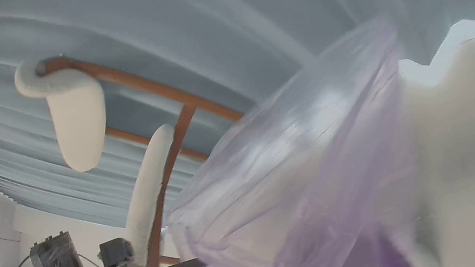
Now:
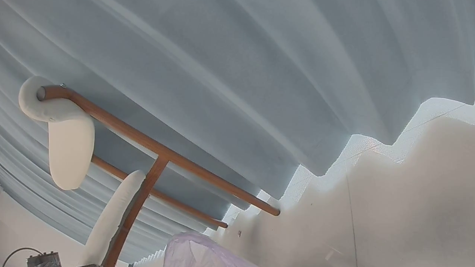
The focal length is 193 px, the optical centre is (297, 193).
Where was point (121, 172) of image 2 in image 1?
[142, 137]
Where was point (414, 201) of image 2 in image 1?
[454, 122]
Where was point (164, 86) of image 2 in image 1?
[178, 28]
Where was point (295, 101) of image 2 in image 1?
[326, 24]
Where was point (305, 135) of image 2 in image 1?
[339, 59]
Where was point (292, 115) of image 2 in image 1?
[325, 39]
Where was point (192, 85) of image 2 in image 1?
[209, 22]
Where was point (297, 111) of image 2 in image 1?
[329, 35]
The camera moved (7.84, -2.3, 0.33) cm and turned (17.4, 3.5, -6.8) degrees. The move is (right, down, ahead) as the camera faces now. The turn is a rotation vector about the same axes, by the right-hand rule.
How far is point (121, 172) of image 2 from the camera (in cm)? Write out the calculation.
Match in image 1: (142, 137)
Lens distortion: too large to triangulate
Depth by eye ≈ 54.3 cm
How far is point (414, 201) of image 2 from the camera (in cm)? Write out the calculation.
Match in image 1: (454, 122)
Lens distortion: too large to triangulate
Depth by eye ≈ 37.4 cm
